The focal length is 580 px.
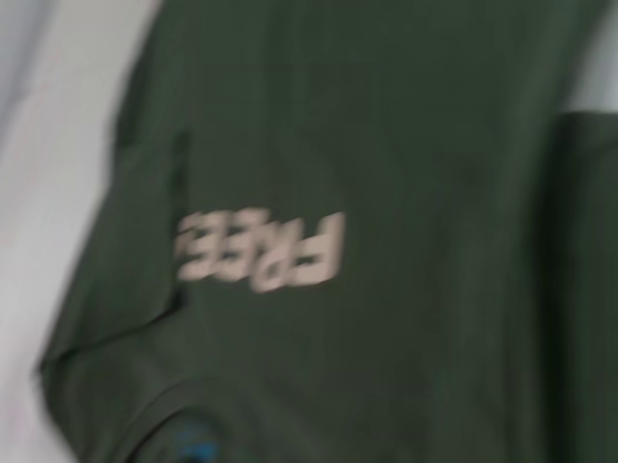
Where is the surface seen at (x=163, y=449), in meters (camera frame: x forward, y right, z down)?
(0.422, -0.108, 0.155)

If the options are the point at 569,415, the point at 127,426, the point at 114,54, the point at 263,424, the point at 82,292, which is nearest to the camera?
the point at 569,415

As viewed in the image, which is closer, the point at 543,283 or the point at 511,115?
the point at 543,283

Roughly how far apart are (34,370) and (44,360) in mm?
42

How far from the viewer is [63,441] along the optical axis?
498 mm

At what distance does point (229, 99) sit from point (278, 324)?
0.220 metres

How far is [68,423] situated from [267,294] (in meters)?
0.232

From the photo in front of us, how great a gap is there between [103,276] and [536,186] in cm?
39.6

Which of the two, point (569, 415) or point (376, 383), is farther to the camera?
point (376, 383)

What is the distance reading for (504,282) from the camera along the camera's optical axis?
0.984 ft

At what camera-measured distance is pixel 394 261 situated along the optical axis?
0.349 metres

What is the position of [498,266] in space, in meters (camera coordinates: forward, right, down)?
(0.304, 0.095, 0.017)

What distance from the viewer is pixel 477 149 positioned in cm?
33.6

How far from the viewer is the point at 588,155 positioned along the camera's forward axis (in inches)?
11.56

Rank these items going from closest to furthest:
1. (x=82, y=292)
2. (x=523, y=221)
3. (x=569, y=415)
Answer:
1. (x=569, y=415)
2. (x=523, y=221)
3. (x=82, y=292)

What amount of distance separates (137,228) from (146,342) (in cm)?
11.5

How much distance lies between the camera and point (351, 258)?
0.370m

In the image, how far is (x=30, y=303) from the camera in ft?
2.072

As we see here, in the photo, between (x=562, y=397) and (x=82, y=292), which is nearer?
(x=562, y=397)

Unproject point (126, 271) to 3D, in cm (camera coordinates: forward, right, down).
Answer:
(52.4, -16.7, 3.4)

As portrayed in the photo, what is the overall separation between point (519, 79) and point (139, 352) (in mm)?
347

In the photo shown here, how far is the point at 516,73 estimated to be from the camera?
0.336 m

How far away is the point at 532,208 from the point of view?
30.1 centimetres
